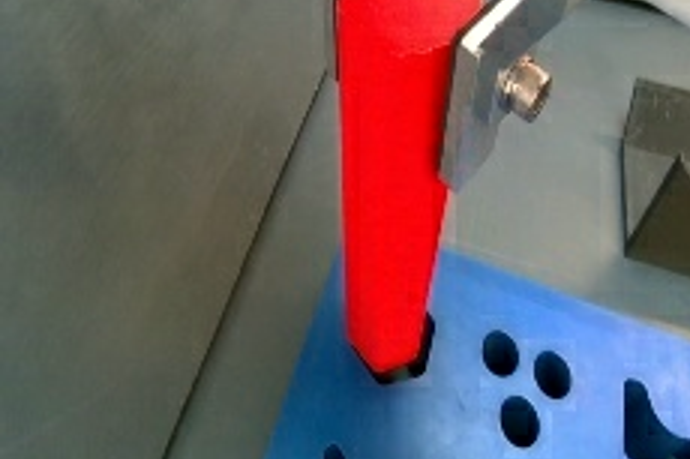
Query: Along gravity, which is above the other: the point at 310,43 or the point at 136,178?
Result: The point at 136,178.
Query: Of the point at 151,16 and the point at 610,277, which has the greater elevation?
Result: The point at 151,16.
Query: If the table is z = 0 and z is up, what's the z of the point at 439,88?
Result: 19.0 centimetres.
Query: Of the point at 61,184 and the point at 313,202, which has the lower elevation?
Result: The point at 313,202.
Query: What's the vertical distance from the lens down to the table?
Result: 27.3 centimetres.
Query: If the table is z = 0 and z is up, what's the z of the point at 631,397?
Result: 4.2 centimetres.
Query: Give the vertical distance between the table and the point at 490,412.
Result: 5.2 centimetres.
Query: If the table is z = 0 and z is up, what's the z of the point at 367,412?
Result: 5.0 centimetres.
